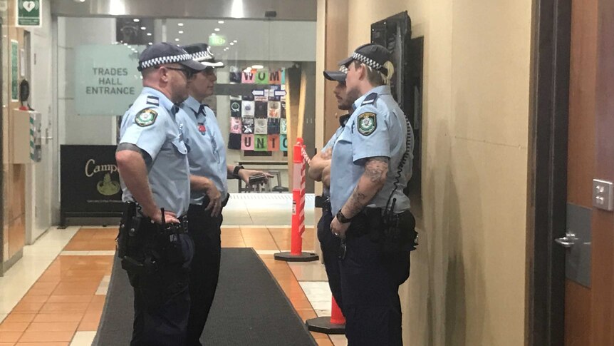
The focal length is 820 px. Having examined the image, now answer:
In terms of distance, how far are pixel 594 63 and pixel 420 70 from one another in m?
1.73

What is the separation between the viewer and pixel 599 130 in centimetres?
251

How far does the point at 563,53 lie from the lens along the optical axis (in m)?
2.79

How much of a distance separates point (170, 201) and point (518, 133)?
1.51 meters

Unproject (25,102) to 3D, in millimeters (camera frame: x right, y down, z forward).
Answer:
(-2864, -719, 8398)

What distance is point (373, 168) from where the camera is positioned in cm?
347

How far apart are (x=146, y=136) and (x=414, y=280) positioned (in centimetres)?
178

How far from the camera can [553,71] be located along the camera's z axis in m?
2.81

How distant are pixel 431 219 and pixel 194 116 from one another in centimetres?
132

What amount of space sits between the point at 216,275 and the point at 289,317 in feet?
5.21

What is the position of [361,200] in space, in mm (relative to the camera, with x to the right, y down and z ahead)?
(231, 115, 3492)

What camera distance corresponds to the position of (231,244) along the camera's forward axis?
9180 mm

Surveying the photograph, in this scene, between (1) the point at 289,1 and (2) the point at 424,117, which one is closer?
(2) the point at 424,117

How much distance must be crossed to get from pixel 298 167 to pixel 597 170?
5476mm

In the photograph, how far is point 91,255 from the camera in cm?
832

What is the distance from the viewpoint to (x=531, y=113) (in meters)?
2.87

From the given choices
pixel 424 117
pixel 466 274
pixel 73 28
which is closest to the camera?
pixel 466 274

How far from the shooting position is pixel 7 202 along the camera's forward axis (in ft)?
24.7

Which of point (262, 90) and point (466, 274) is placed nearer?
point (466, 274)

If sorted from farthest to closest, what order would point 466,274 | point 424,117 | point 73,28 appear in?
point 73,28, point 424,117, point 466,274

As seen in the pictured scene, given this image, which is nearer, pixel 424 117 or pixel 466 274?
pixel 466 274

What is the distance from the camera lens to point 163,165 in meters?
3.57

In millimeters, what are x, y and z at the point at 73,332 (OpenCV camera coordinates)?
(-1524, 1035, 5367)
